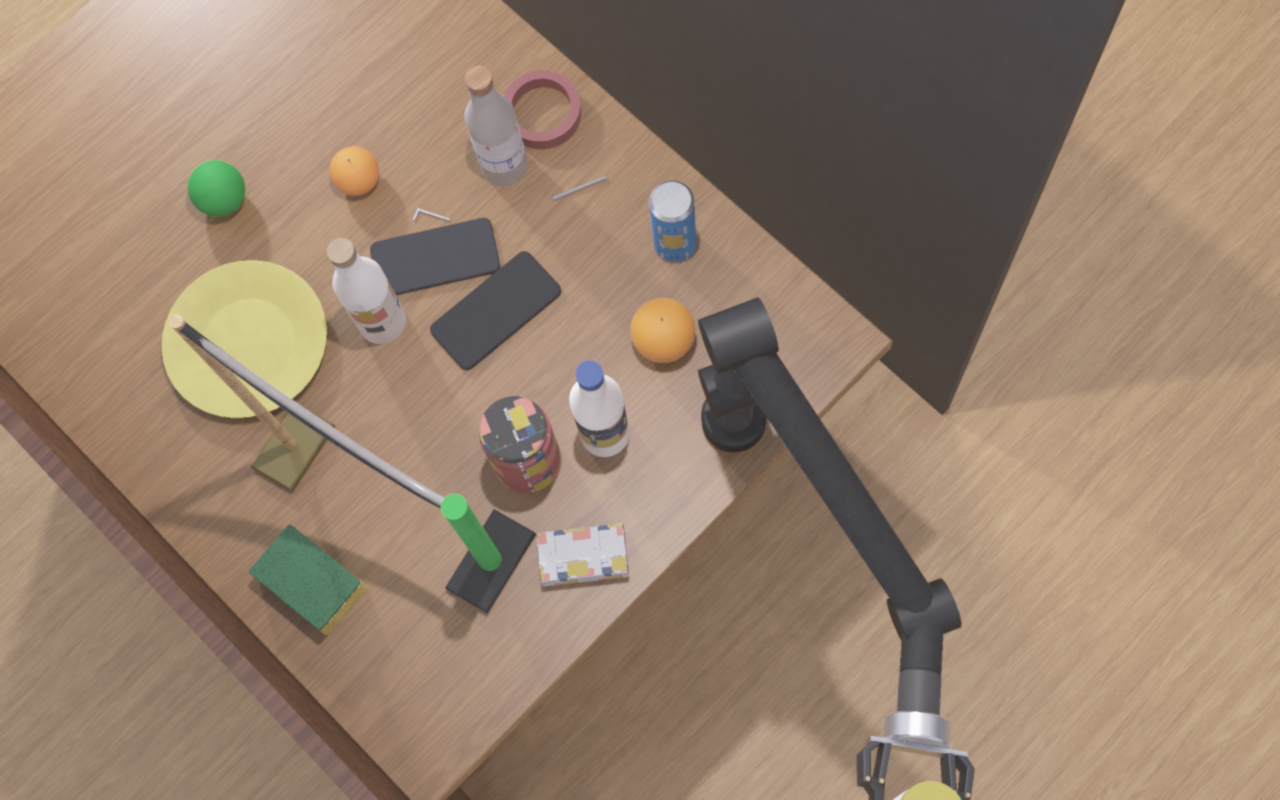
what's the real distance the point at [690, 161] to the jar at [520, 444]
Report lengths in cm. 115
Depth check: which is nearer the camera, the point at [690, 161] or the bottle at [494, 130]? bottle at [494, 130]
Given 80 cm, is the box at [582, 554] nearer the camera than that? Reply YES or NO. NO
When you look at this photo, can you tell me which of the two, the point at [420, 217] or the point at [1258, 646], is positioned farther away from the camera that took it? point at [1258, 646]
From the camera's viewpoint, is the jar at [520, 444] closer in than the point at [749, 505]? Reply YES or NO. YES
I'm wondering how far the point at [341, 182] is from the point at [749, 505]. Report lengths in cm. 106
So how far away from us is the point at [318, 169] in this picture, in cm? 213
